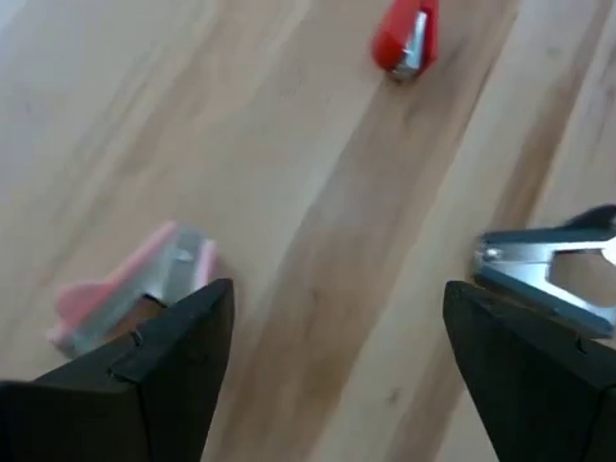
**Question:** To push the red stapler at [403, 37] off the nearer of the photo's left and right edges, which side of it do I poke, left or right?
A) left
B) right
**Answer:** A) left

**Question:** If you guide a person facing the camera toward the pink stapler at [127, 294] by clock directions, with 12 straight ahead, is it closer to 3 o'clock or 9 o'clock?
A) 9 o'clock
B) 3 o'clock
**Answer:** B) 3 o'clock

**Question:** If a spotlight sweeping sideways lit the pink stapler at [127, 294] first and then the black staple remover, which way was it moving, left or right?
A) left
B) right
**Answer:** B) right

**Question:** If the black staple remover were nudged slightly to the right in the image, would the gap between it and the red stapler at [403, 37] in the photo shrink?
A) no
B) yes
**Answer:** A) no

